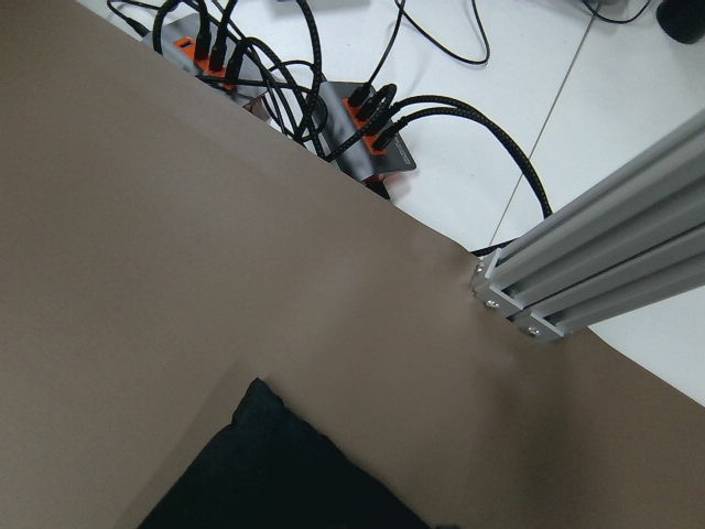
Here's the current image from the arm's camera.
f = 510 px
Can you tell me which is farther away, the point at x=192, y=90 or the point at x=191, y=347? the point at x=192, y=90
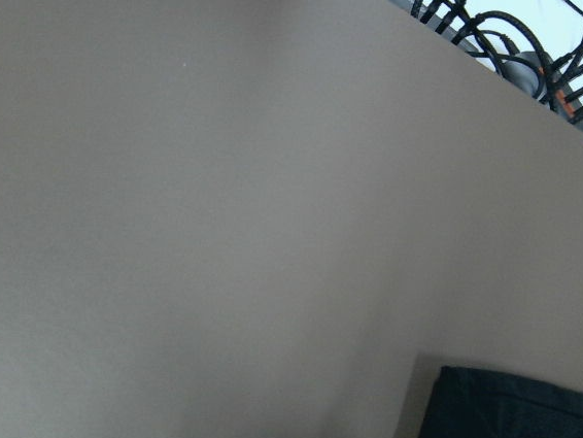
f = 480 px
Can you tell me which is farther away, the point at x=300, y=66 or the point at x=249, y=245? the point at x=300, y=66
